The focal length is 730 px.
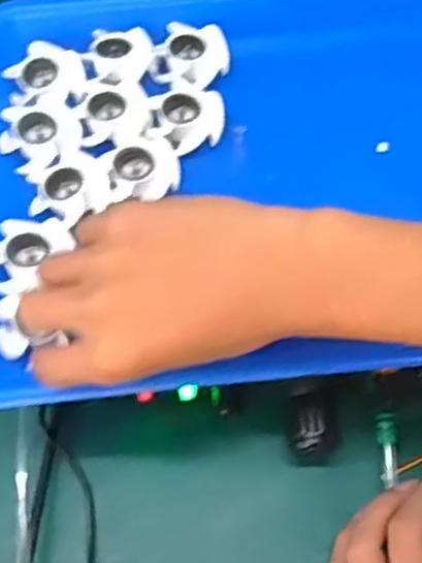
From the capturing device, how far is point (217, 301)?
288 mm

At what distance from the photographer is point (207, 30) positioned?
44.6 centimetres

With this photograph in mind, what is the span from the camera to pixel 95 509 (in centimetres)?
39.8

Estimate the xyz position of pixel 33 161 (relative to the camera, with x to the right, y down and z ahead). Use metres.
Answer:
(-0.098, -0.067, 0.423)

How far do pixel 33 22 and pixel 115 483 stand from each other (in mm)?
275

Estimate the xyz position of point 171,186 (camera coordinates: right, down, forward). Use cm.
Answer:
(-2.1, -5.2, 40.6)

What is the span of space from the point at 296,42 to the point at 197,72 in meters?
0.065

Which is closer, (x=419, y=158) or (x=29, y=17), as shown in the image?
(x=419, y=158)

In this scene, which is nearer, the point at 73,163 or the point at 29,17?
the point at 73,163

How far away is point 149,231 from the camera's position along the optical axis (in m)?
0.296

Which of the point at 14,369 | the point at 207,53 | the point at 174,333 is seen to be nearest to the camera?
the point at 174,333

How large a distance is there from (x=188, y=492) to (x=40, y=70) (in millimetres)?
257

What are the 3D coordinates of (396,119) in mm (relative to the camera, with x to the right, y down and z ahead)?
(108, -94, 419)

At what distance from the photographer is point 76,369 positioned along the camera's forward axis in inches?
11.86

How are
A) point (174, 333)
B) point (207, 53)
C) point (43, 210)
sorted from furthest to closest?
point (207, 53) > point (43, 210) > point (174, 333)

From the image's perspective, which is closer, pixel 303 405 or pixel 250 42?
pixel 303 405

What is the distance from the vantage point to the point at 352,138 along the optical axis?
0.422 m

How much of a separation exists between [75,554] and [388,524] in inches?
6.51

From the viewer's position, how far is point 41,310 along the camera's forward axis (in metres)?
0.313

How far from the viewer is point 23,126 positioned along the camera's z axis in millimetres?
424

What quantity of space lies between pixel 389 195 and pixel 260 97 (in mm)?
99

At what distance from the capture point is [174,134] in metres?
0.415

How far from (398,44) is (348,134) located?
0.066 metres
